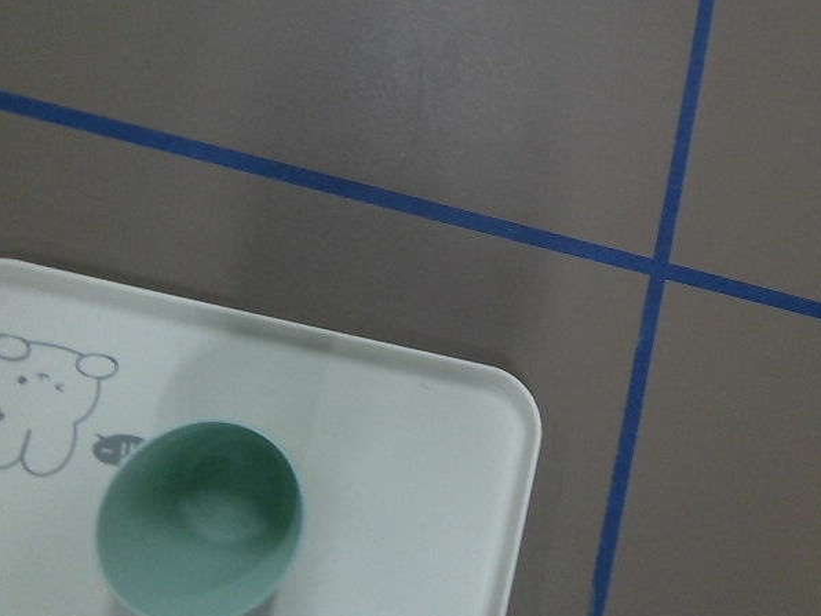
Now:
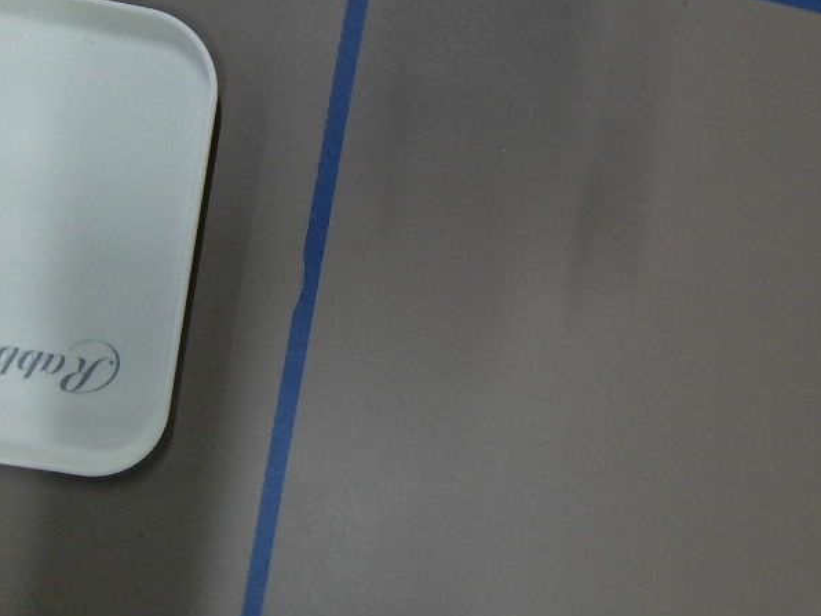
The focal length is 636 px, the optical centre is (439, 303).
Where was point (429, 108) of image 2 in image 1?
[703, 445]
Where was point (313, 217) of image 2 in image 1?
[607, 545]
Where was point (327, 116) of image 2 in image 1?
[620, 452]
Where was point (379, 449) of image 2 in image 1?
out of view
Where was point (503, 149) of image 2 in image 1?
[763, 481]
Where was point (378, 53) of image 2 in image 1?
[661, 397]
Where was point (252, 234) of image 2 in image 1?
[554, 562]
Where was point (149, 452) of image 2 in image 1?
out of view
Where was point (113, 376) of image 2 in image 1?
out of view
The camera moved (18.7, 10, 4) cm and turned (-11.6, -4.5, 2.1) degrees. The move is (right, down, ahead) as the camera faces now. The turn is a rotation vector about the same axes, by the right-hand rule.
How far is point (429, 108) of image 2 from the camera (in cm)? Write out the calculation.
Match in image 1: (703, 445)
Lens distortion: small
With the camera's turn undone = (703, 445) rotated by (11.6, 4.5, -2.1) degrees = (760, 306)
Disparity in x = 760 − 429 = 331 px
Pixels from centre = 760 − 439 = 321 px
Depth = (focal length × move right − pixels from centre × move ahead) / disparity = (636 × 18.7 − 321 × 4) / 331 = (11893.2 − 1284) / 331 = 10609.2 / 331 = 32.1 cm
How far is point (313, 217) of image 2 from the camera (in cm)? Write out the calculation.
Match in image 1: (607, 545)
Lens distortion: small
With the camera's turn undone = (607, 545) rotated by (11.6, 4.5, -2.1) degrees = (658, 403)
Disparity in x = 658 − 313 = 345 px
Pixels from centre = 658 − 439 = 219 px
Depth = (focal length × move right − pixels from centre × move ahead) / disparity = (636 × 18.7 − 219 × 4) / 345 = (11893.2 − 876) / 345 = 11017.2 / 345 = 31.9 cm
